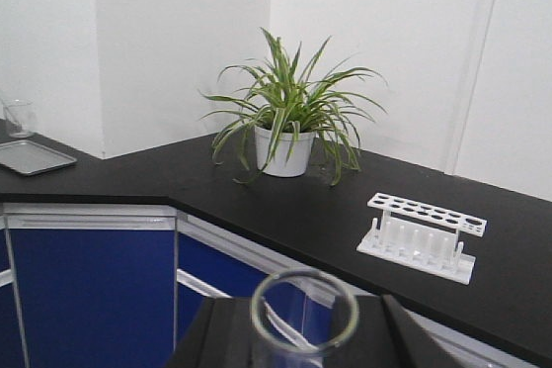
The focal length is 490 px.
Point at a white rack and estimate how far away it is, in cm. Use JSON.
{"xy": [415, 245], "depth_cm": 96.5}
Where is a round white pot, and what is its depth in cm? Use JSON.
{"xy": [293, 166], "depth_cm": 130.1}
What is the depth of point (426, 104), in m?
1.460
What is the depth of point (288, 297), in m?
0.111
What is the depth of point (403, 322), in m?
0.101
